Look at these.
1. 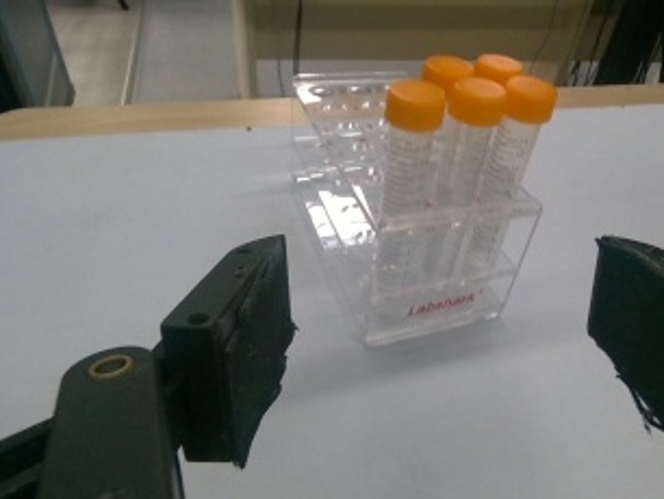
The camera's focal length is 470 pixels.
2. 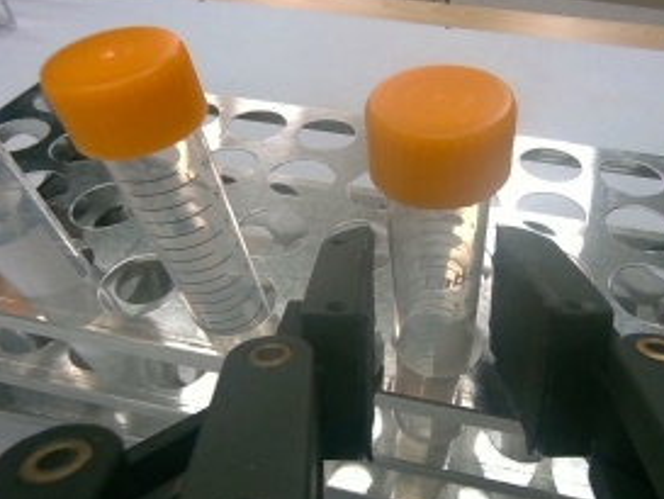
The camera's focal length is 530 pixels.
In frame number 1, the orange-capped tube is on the right.
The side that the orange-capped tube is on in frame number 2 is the right.
